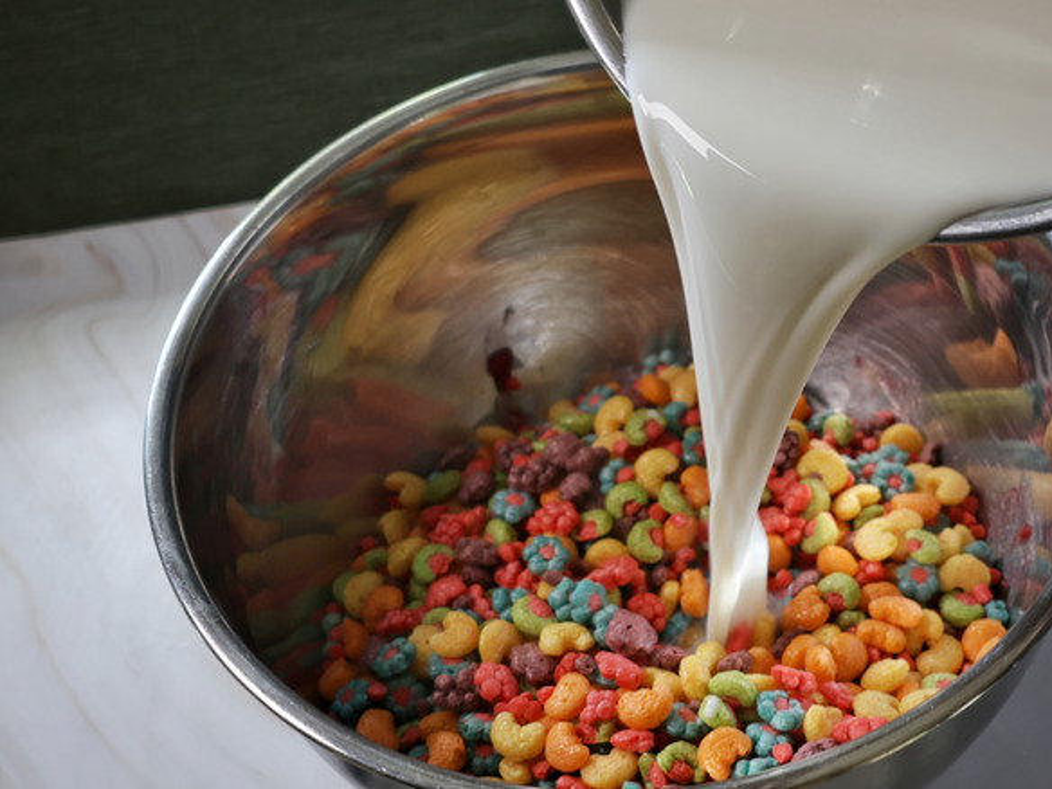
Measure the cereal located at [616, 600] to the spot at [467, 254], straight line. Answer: About 100mm apart.
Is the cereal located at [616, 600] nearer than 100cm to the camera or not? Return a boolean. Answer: true
